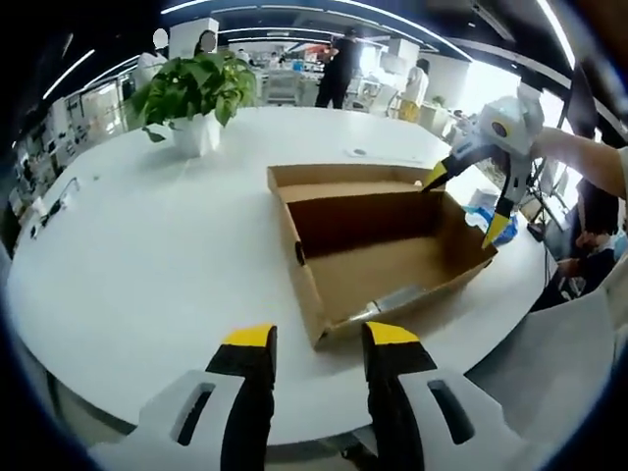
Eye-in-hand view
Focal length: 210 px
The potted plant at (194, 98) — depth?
about 0.328 m
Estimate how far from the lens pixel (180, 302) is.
about 0.215 m
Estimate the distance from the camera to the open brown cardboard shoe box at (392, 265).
about 0.304 m
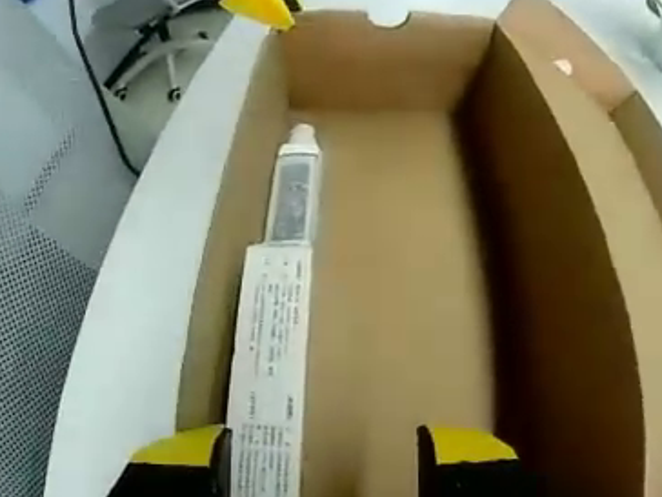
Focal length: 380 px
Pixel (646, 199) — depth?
about 0.208 m
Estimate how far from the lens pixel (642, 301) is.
about 0.115 m
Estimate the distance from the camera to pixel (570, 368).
about 0.138 m
